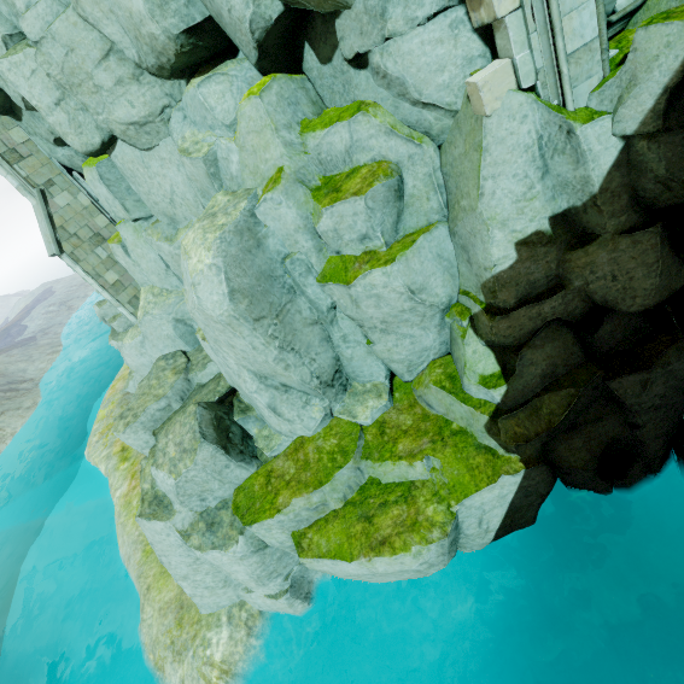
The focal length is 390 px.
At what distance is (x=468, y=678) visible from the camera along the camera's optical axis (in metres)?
7.82

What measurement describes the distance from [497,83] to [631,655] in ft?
31.6

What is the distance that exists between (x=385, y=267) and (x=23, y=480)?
33466 millimetres

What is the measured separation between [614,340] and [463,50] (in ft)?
17.3

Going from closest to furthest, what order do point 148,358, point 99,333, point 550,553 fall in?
point 550,553, point 148,358, point 99,333

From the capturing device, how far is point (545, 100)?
16.8 feet

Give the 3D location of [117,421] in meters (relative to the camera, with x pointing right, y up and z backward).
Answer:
(-6.82, -2.41, -11.66)

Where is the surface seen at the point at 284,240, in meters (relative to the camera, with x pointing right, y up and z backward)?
(-1.20, 2.10, -7.94)

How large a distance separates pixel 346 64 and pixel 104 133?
6765 millimetres

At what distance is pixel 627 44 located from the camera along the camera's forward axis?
4921 millimetres

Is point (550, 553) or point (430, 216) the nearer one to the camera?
point (430, 216)

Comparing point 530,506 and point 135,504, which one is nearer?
point 530,506

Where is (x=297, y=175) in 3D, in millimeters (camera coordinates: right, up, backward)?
(-864, 3205, -7373)

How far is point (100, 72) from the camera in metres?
8.12

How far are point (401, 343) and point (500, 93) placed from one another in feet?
15.5

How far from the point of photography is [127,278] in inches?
585

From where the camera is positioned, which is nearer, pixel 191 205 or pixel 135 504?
pixel 191 205

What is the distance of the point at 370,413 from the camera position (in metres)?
8.95

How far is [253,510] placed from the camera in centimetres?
855

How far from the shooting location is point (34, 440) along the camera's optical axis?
100 ft

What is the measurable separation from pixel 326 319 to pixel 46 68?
787 cm

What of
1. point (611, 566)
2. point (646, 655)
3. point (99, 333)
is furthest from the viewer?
point (99, 333)

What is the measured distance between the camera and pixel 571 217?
5.96 m
